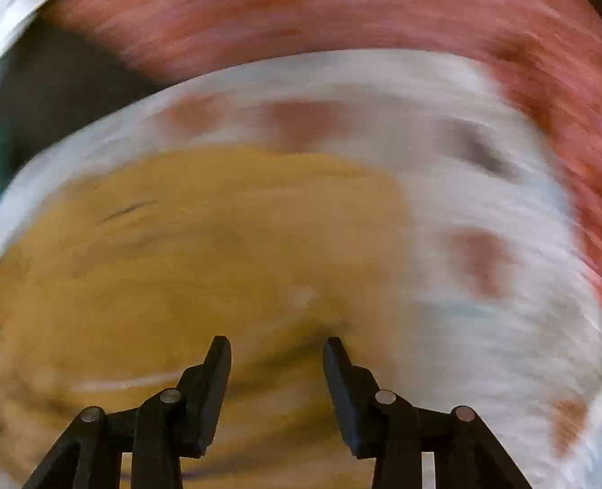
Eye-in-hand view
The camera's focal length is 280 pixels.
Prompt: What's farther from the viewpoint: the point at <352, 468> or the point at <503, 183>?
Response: The point at <503, 183> is the more distant one.

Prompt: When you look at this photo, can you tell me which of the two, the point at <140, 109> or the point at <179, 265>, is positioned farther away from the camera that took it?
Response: The point at <140, 109>, I'd say.

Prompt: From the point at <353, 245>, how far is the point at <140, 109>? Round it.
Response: I get 31 centimeters.

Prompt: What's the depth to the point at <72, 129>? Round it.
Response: It's about 29 centimeters away.

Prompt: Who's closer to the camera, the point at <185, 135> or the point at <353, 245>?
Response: Looks like the point at <353, 245>.

